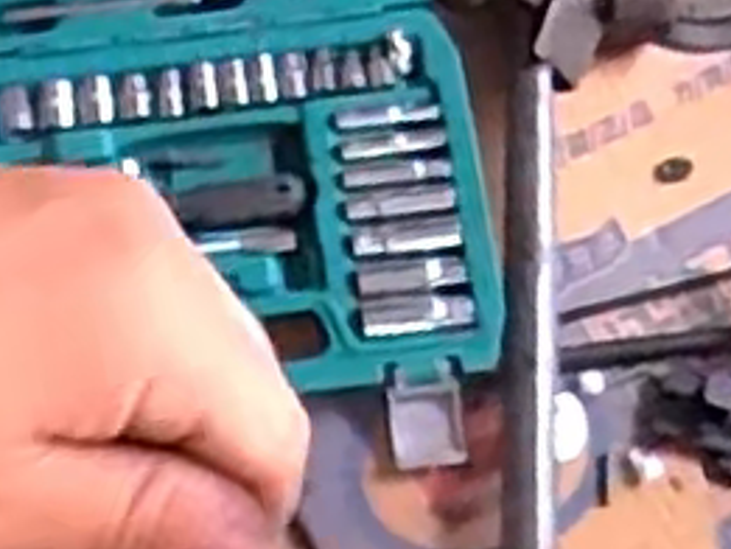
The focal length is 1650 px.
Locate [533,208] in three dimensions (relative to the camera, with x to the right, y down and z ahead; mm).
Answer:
(81, -32, 799)

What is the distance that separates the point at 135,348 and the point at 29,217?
0.093 feet

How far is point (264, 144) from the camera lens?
2.676 feet

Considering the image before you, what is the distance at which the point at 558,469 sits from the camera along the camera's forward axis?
2.526ft

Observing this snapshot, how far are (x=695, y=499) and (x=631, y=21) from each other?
0.813 feet

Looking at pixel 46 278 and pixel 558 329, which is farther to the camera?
pixel 558 329

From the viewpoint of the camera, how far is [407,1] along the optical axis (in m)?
0.84

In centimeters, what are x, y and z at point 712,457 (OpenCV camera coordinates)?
(16.0, 8.5, 77.3)

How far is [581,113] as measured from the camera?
2.780 feet

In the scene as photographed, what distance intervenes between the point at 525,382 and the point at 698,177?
158 mm

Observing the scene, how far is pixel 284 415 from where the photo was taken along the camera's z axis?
11.40 inches

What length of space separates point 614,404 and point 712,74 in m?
0.20

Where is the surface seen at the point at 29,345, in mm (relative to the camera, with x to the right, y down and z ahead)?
(-54, 11, 261)

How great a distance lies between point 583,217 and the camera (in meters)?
0.83

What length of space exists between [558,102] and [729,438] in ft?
0.62

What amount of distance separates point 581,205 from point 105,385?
0.58 meters

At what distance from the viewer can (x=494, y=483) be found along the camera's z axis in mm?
763

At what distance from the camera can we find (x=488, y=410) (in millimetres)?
782

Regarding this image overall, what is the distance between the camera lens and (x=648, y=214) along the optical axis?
836mm
